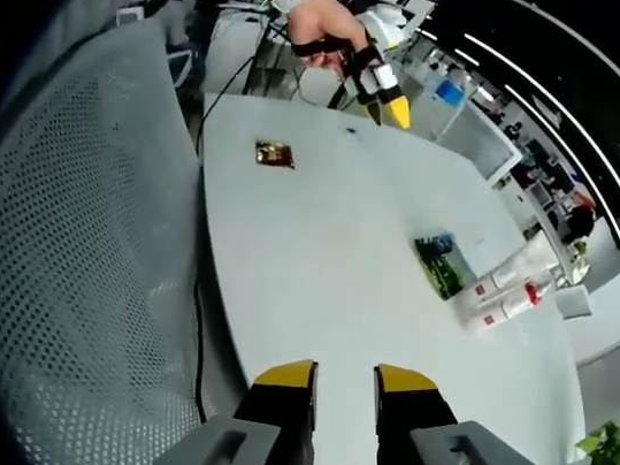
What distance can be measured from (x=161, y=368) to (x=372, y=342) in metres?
0.214

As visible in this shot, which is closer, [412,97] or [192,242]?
[192,242]

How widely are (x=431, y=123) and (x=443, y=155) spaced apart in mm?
2117

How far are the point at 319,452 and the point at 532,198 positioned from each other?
296.7cm

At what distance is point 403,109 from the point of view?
281 mm

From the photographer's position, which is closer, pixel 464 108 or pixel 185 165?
pixel 185 165

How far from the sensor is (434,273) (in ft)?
1.144

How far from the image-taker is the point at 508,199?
1696mm

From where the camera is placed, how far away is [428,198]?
0.501 metres

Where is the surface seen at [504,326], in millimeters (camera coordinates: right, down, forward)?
(403, 192, 361)

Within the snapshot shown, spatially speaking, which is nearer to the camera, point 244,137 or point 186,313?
point 186,313

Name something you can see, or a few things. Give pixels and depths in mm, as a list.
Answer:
- green packet (437, 264): 365 mm
- white table (305, 264): 276 mm

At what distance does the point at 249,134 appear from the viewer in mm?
386

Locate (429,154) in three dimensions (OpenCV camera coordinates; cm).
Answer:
(38.0, -26.2, 69.8)

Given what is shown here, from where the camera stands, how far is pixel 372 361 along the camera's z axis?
0.758 feet

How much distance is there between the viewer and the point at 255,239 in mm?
271

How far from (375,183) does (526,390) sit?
0.567m

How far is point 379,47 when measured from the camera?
0.796ft
